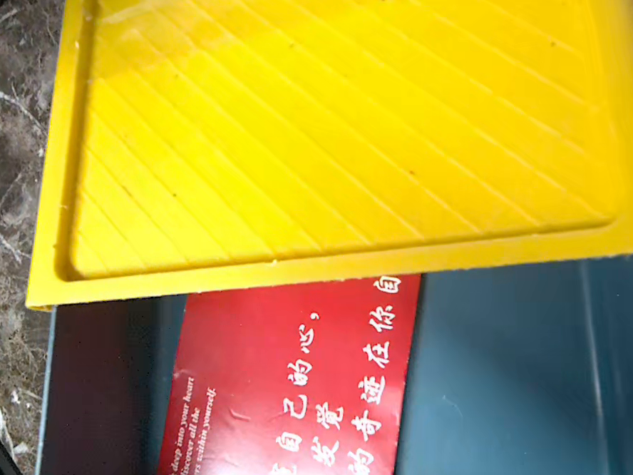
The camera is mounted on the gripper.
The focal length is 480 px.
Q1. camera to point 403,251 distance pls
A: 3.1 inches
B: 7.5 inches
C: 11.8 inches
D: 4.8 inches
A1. D: 4.8 inches

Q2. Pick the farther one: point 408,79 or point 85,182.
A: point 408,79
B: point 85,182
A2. B: point 85,182

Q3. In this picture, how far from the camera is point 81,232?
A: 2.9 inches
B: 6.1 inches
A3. B: 6.1 inches

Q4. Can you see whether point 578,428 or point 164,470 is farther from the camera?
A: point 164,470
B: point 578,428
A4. A: point 164,470

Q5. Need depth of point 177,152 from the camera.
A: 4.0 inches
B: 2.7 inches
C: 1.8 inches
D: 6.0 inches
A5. D: 6.0 inches

